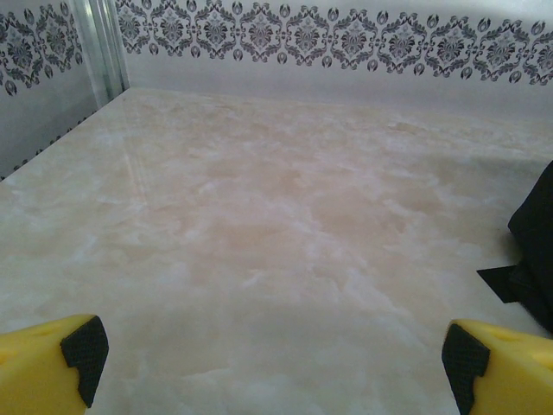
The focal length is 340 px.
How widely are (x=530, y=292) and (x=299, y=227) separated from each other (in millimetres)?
146

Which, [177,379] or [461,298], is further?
[461,298]

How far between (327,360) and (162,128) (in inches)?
11.77

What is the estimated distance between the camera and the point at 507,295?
0.675 ft

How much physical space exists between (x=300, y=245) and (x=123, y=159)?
7.61 inches

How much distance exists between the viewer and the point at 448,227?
255 mm

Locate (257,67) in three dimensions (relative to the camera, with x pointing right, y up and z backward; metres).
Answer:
(-0.019, 0.195, -0.463)

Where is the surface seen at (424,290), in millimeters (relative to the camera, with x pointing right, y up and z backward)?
(94, -49, -207)

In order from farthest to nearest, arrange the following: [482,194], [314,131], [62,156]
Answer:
[314,131], [62,156], [482,194]

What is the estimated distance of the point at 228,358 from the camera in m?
0.170

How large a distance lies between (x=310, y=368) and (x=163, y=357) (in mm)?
73

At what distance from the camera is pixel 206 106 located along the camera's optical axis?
1.388ft

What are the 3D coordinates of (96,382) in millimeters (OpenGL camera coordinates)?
(-47, -46, -91)

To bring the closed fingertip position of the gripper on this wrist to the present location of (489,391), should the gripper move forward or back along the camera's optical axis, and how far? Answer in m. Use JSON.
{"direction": "back", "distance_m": 0.018}

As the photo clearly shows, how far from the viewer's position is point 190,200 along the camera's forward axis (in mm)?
272

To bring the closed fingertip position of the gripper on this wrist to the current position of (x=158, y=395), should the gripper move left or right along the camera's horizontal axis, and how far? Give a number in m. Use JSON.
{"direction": "left", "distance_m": 0.052}

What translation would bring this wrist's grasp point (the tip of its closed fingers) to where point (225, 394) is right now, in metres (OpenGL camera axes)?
(-0.022, -0.051, -0.062)

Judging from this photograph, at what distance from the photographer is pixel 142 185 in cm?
28.5

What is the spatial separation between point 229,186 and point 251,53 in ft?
0.826

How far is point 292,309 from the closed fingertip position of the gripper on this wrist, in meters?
0.104

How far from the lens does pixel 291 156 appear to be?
0.332 m

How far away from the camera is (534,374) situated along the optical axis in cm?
6.3

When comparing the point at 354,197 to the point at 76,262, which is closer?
the point at 76,262

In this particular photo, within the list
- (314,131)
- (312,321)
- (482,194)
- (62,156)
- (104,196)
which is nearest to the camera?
(312,321)

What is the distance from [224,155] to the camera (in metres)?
0.331

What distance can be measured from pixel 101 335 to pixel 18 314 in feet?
0.433

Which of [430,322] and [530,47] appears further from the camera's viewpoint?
[530,47]
